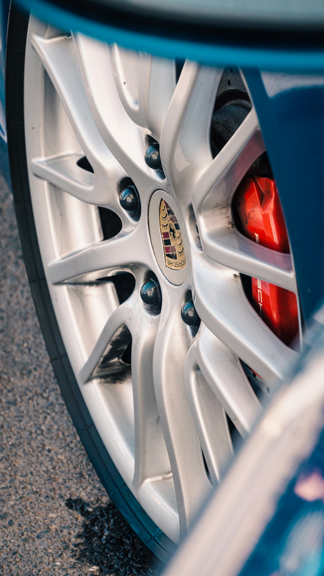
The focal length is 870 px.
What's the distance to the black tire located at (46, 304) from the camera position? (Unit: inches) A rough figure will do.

About 33 inches

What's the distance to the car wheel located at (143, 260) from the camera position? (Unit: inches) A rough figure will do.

About 28 inches

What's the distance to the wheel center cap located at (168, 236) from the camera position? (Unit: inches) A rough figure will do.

About 27 inches

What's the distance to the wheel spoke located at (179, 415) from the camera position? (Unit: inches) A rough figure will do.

About 27 inches

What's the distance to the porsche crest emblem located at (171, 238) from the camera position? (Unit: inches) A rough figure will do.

About 27 inches

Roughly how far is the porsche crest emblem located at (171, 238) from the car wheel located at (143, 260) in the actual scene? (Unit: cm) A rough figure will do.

About 4 centimeters

